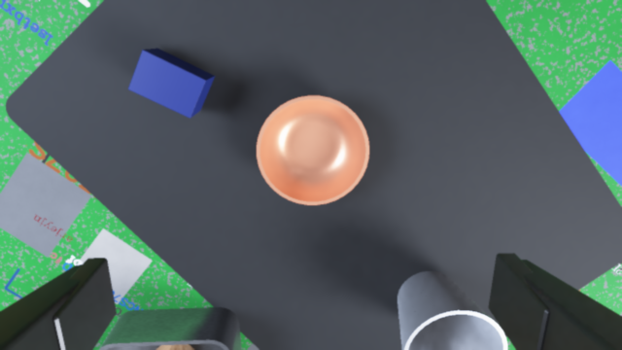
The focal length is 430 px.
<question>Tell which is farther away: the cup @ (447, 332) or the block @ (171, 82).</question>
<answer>cup</answer>
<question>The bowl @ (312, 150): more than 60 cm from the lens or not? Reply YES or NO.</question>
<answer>NO</answer>
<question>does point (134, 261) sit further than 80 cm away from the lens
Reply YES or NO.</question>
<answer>NO</answer>
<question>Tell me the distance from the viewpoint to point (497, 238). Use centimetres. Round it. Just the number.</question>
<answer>43</answer>
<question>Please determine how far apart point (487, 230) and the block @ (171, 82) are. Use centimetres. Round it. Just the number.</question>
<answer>32</answer>
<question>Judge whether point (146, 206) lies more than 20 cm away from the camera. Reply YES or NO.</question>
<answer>YES</answer>
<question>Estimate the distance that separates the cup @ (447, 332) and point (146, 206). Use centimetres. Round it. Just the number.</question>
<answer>32</answer>
